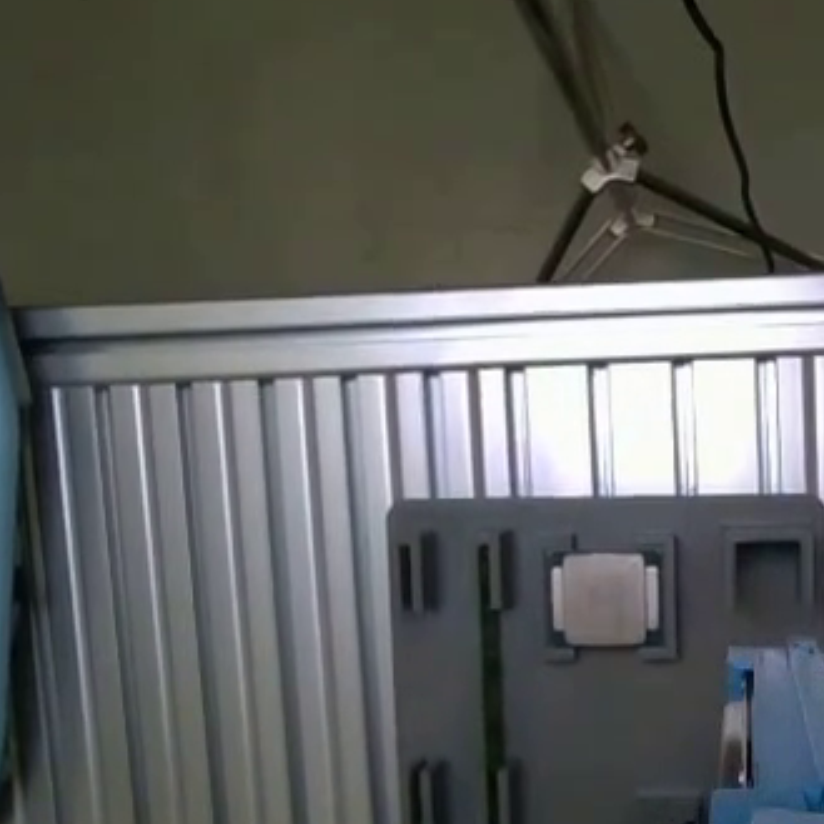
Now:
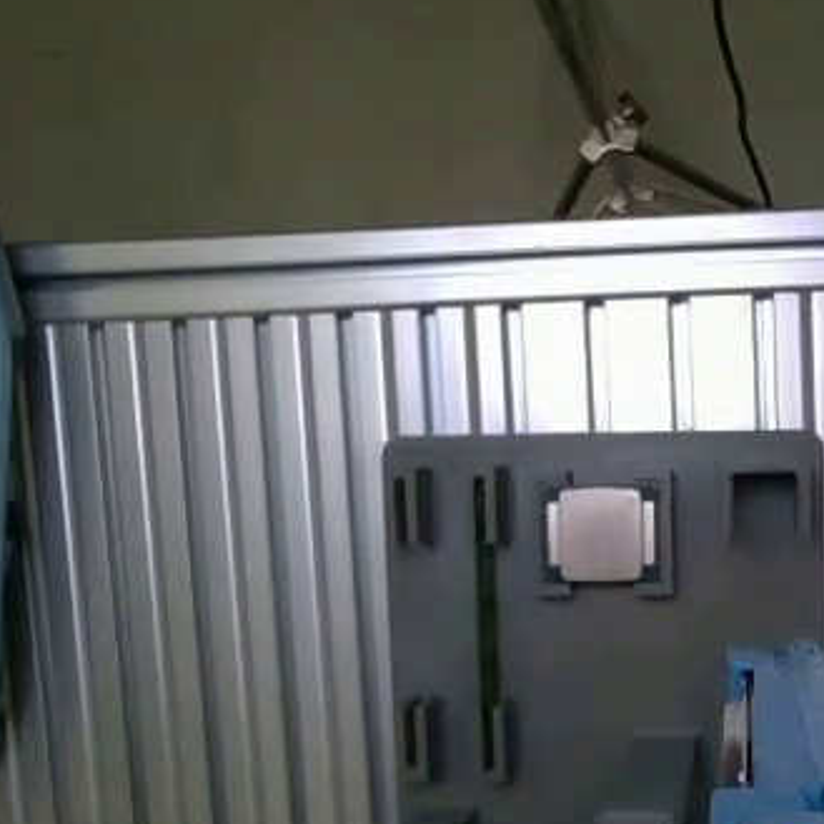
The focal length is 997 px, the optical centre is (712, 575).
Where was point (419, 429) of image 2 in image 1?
[423, 492]
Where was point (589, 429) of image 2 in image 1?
[593, 493]
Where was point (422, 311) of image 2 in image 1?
[426, 375]
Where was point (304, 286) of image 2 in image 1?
[308, 349]
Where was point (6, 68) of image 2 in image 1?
[7, 91]
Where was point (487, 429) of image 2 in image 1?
[491, 492]
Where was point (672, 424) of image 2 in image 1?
[675, 487]
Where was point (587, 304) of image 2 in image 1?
[590, 367]
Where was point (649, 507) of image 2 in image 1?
[653, 571]
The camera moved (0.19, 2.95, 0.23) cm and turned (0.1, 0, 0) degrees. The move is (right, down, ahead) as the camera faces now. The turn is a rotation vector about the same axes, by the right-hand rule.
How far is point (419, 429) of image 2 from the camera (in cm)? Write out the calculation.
Same point in image 1: (423, 492)
Lens distortion: small
Corrected for the turn = (423, 492) rotated by (-0.1, 0, 0) degrees = (423, 494)
Shift in y = 494 - 429 = 65 px
Pixels from centre = 494 - 575 = -81 px
Depth = (focal length * move down - pixels from centre * move ahead) / shift = (997 * 2.95 - (-81) * 0.23) / 65 = (2941.15 - (-18.63)) / 65 = 2959.78 / 65 = 45.5 cm
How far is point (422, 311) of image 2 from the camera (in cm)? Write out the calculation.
Same point in image 1: (426, 375)
Lens distortion: small
Corrected for the turn = (426, 375) rotated by (-0.1, 0, 0) degrees = (426, 377)
Shift in y = 377 - 311 = 66 px
Pixels from centre = 377 - 575 = -198 px
Depth = (focal length * move down - pixels from centre * move ahead) / shift = (997 * 2.95 - (-198) * 0.23) / 66 = (2941.15 - (-45.54)) / 66 = 2986.69 / 66 = 45.3 cm
